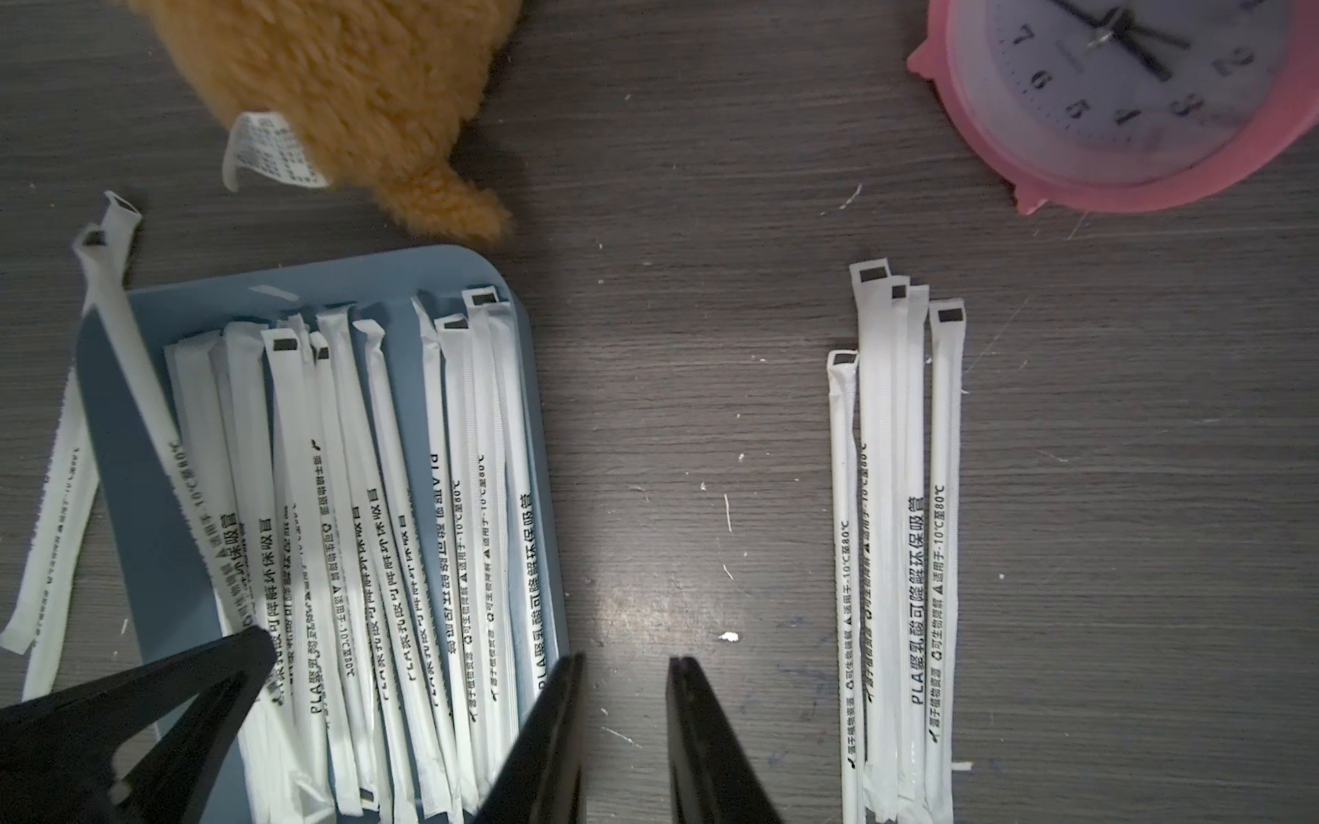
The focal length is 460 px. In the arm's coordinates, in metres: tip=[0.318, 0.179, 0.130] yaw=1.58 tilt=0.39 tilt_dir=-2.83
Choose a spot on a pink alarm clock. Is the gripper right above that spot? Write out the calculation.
Pink alarm clock: at (1124, 107)
Spot straight below the gripper: (675, 506)
Error right in the image ≈ 0.148 m
Error up in the image ≈ 0.142 m
Image right, in the arm's axes = (cos(yaw), sin(yaw)) = (cos(1.58), sin(1.58)) = (-0.009, 1.000)
Image up, in the arm's axes = (-sin(yaw), cos(yaw)) = (-1.000, -0.009)
Move = error right × image right + error up × image up = 0.148 × (-0.009, 1.000) + 0.142 × (-1.000, -0.009) = (-0.143, 0.147) m
New position = tip + move = (0.318, 0.179) + (-0.143, 0.147) = (0.175, 0.326) m
Distance to move = √((-0.143)² + 0.147²) = 0.205 m
Lined up (within 0.02 m)? 0.205 ≥ 0.02, so no
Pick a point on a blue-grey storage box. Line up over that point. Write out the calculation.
Blue-grey storage box: at (378, 281)
Spot straight below the gripper: (675, 506)
Error right in the image ≈ -0.122 m
Error up in the image ≈ 0.091 m
Image right, in the arm's axes = (cos(yaw), sin(yaw)) = (cos(1.58), sin(1.58)) = (-0.009, 1.000)
Image up, in the arm's axes = (-sin(yaw), cos(yaw)) = (-1.000, -0.009)
Move = error right × image right + error up × image up = -0.122 × (-0.009, 1.000) + 0.091 × (-1.000, -0.009) = (-0.090, -0.123) m
New position = tip + move = (0.318, 0.179) + (-0.090, -0.123) = (0.228, 0.056) m
Distance to move = √((-0.090)² + (-0.123)²) = 0.152 m
Lined up to begin with (within 0.02 m)? 0.152 ≥ 0.02, so no
